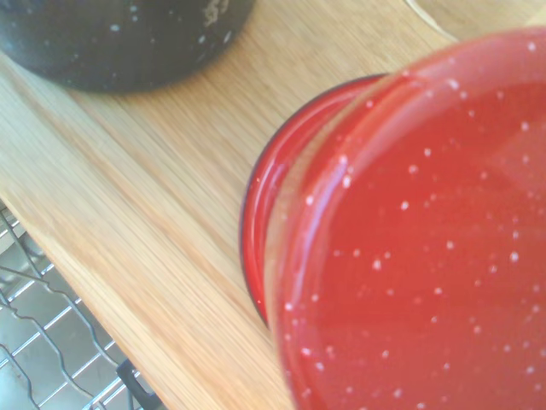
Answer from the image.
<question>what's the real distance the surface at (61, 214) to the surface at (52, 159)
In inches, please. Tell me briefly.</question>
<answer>Just about 0.7 in.</answer>
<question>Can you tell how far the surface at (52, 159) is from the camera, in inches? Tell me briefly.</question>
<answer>About 6.4 in from the camera.</answer>
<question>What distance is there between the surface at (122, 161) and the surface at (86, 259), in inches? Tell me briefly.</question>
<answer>Best guess: 1.3 in.</answer>
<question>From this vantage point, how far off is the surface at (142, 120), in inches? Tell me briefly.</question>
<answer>Around 6.6 in.</answer>
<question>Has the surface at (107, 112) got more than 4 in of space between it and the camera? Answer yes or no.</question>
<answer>yes</answer>
